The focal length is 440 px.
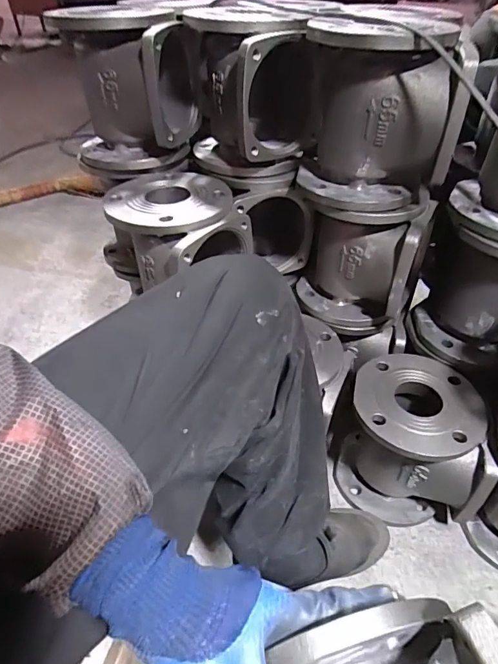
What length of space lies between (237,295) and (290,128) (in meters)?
0.49

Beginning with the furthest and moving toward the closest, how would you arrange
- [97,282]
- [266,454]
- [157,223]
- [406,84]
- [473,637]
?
[97,282] > [157,223] > [406,84] > [266,454] > [473,637]

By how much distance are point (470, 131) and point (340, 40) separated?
365 millimetres

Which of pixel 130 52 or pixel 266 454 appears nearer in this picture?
pixel 266 454

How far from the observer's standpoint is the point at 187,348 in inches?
13.04

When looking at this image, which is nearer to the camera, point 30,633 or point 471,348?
point 30,633

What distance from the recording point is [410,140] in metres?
0.53

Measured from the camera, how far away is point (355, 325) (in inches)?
27.55

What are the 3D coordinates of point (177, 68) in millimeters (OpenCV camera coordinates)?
(-105, -389, 657)

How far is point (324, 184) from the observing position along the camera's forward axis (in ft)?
2.00

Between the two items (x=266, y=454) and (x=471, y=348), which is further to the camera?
(x=471, y=348)

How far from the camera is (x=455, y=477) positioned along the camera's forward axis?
582 millimetres

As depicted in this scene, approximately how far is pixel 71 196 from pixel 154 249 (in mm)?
1139

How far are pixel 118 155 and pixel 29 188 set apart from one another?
1024mm

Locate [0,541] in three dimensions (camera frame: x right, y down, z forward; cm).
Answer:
(-15.1, 12.7, 26.6)

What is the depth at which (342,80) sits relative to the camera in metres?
0.54

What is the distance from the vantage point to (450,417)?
568mm

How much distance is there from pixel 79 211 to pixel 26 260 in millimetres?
307

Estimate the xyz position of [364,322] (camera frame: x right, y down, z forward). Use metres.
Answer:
(0.186, -0.015, 0.703)

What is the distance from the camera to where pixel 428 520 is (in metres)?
0.66

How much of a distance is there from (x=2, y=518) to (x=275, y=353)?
0.20 metres

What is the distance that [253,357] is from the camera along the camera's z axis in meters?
0.34

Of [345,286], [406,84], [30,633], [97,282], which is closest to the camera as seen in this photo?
[30,633]
